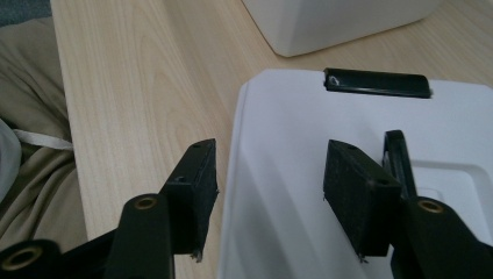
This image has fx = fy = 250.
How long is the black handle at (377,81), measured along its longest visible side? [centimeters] about 6.8 centimeters
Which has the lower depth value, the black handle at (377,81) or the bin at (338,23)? the black handle
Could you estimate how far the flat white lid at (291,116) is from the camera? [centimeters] about 15.4 centimeters
